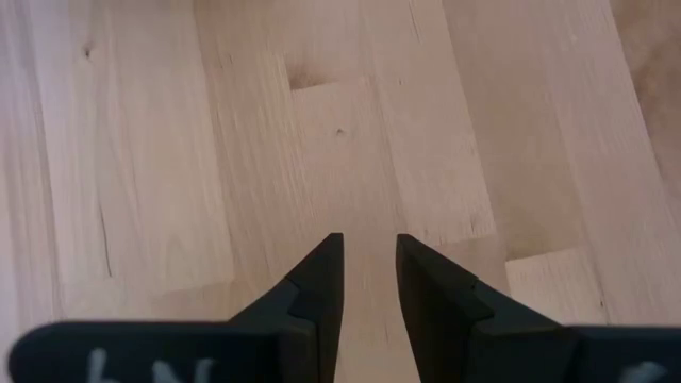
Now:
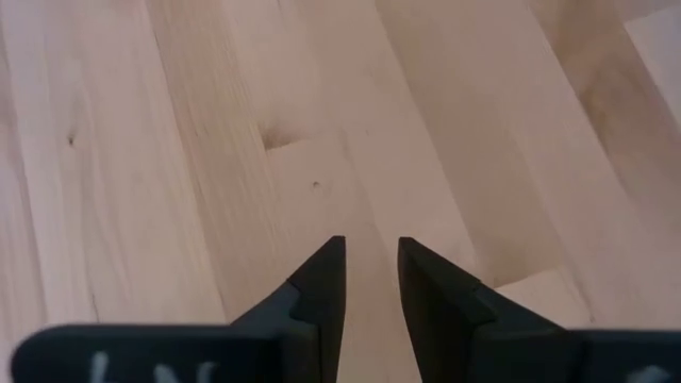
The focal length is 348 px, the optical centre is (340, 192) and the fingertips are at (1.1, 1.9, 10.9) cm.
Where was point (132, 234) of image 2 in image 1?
[146, 163]
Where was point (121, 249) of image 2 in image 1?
[134, 178]
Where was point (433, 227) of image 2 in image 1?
[456, 189]
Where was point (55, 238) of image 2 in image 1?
[67, 158]
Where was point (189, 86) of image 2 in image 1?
[217, 11]
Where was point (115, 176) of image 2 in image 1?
[132, 97]
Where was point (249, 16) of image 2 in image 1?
out of view
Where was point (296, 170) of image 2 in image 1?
[321, 115]
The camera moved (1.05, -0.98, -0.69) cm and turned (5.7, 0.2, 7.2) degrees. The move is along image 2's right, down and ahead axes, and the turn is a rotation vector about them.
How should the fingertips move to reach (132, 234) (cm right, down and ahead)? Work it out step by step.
In image 1: (146, 163)
Lens distortion: small
With the camera's turn undone = (146, 163) rotated by (-5.7, -0.2, -7.2) degrees = (144, 222)
Parallax in x = 144 - 132 = 12 px
Pixels from centre = 144 - 340 = -196 px
Depth = (focal length * move right - pixels from centre * move ahead) / parallax = (348 * 1.05 - (-196) * (-0.69)) / 12 = (365.4 - 135.24) / 12 = 230.16 / 12 = 19.2 cm
Right of the camera = (x - centre x) * depth / focal length = (132 - 340) * 19.2 / 348 = -11.5 cm
Down from the camera = (y - centre y) * depth / focal length = (234 - 192) * 19.2 / 348 = 2.3 cm
Offset = (right, down, depth) - fingertips = (-11.5, 2.3, 19.2) - (1.1, 1.9, 10.9) = (-12.6, 0.4, 8.3) cm
Between the fingers? no
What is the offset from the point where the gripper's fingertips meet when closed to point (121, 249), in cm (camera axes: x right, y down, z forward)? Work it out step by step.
In image 1: (134, 178)
Lens distortion: small, but the point shifts too little to triangulate reliably
Depth ≈ 19.2 cm
Right of the camera = (x - centre x) * depth / focal length = (121 - 340) * 19.2 / 348 = -12.1 cm
Down from the camera = (y - centre y) * depth / focal length = (249 - 192) * 19.2 / 348 = 3.1 cm
Offset = (right, down, depth) - fingertips = (-12.1, 3.1, 19.2) - (1.1, 1.9, 10.9) = (-13.2, 1.2, 8.3) cm
Between the fingers? no
